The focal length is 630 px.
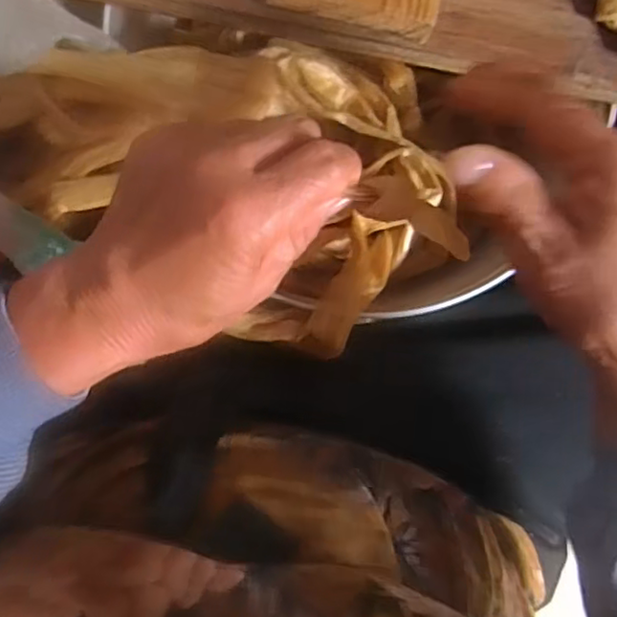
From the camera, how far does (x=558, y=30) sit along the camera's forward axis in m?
0.347

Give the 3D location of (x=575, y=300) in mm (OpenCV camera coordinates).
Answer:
(99, -3, 235)

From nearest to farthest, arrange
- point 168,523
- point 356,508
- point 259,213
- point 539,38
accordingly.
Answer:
1. point 259,213
2. point 168,523
3. point 356,508
4. point 539,38

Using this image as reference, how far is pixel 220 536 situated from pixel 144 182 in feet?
0.494

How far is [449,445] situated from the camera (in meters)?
0.395

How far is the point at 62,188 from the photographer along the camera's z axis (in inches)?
13.84

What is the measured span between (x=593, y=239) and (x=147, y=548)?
208mm

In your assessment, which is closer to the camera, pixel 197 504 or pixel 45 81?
pixel 197 504

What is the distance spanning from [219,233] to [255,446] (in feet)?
0.446

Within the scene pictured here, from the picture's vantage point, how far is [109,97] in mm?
329

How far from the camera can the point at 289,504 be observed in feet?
0.969

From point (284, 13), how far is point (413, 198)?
0.450ft

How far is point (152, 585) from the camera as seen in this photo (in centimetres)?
24.8

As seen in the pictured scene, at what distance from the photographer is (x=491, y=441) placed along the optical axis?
15.02 inches

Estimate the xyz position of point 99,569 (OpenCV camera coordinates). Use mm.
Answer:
(-81, 102, 255)

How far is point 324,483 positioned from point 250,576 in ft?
0.226

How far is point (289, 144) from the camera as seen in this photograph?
0.242 metres

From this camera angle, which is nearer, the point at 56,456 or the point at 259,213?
the point at 259,213

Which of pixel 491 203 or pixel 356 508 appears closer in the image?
pixel 491 203

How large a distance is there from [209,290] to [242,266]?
0.051ft

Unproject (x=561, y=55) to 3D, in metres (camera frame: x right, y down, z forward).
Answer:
(0.143, -0.143, 0.350)

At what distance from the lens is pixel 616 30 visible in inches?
13.50

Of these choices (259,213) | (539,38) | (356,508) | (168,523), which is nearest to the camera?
(259,213)
